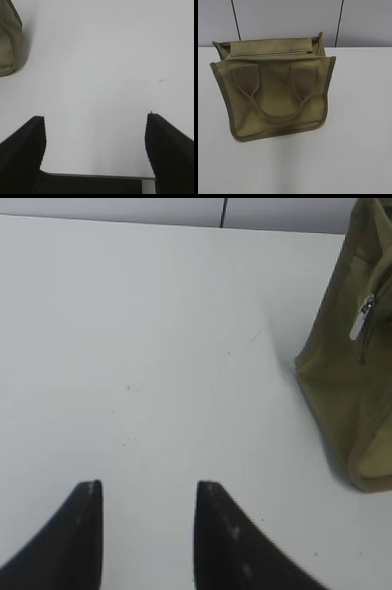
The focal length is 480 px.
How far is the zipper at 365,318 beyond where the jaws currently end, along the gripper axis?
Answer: 26.8 cm ahead.
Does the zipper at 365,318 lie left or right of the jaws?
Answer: Right.
